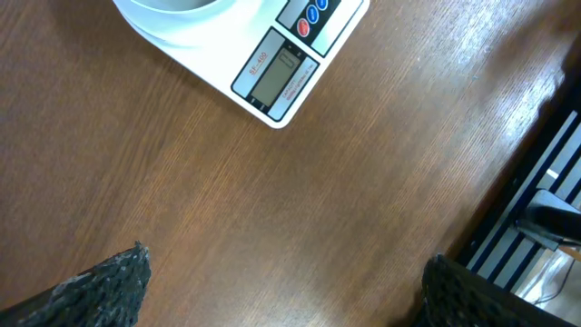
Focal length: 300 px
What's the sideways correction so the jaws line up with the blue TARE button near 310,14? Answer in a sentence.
The left-right offset of the blue TARE button near 310,14 with respect to the end effector is 1.7 centimetres right.
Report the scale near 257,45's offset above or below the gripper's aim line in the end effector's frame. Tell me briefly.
You'd move 5.1 centimetres up.
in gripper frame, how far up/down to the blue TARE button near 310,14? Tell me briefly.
Shift 7.7 centimetres up.
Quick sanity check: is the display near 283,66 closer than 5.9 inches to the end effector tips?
nope
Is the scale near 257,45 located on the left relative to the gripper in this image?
yep
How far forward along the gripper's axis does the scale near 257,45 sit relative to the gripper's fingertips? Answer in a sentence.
The remaining forward travel before the fingers are even with the scale near 257,45 is 21.4 centimetres.
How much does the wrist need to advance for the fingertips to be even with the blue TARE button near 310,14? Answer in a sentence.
Along the tool axis, the blue TARE button near 310,14 sits beyond the tool tip by 22.9 centimetres.
